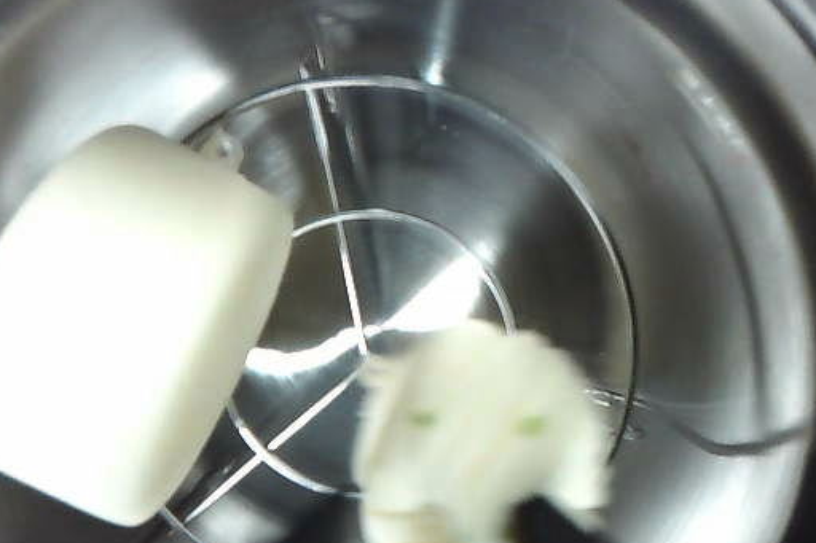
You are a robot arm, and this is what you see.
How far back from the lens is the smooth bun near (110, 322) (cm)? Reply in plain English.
It's about 9.9cm away.
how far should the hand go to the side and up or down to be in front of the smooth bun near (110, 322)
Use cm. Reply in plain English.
Shift it 4.5cm left and 3.8cm up.
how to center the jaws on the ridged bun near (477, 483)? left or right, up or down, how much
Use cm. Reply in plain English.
Needs 0.6cm right and 1.2cm up to point at the ridged bun near (477, 483).
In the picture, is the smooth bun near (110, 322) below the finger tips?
No.
